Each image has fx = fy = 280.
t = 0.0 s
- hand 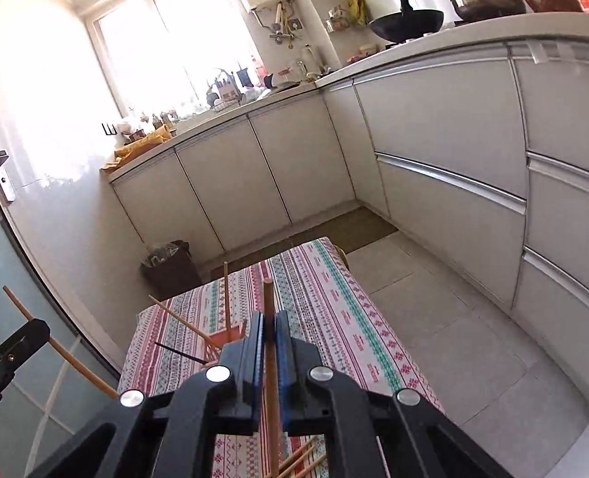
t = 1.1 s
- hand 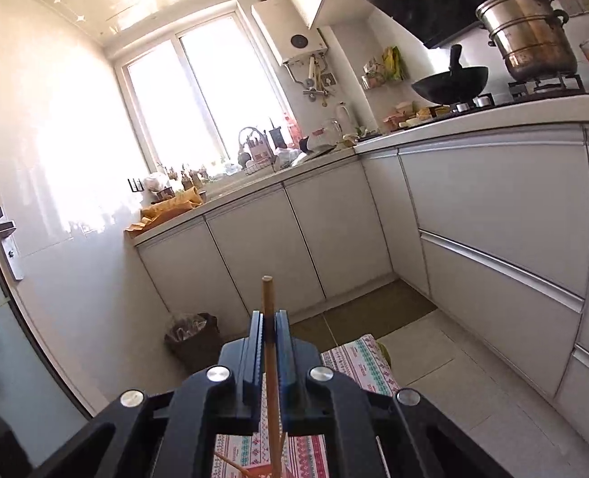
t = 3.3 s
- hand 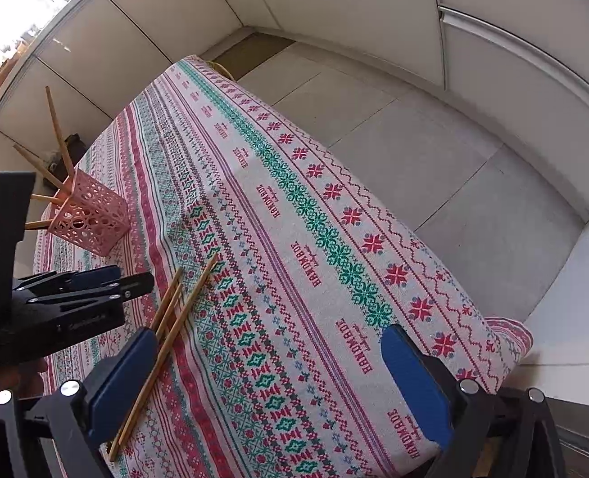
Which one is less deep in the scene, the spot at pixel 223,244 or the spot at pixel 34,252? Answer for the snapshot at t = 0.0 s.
The spot at pixel 34,252.
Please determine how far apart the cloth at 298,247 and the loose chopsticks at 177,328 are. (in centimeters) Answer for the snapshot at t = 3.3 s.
12.9 cm.
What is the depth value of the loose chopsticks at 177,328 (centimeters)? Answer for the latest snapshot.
22.1 cm.
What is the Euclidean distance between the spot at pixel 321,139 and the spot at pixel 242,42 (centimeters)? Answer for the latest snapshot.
94.6 cm.
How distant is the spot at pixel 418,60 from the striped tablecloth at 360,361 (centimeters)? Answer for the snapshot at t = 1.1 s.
148.5 cm.
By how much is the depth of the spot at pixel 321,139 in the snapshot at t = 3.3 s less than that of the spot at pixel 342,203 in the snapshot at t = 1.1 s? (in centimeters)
65.7 cm.
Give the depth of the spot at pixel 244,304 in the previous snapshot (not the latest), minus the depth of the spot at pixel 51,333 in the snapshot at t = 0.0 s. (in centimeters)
95.4 cm.
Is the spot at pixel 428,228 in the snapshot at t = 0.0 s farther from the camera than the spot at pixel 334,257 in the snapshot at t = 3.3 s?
Yes.
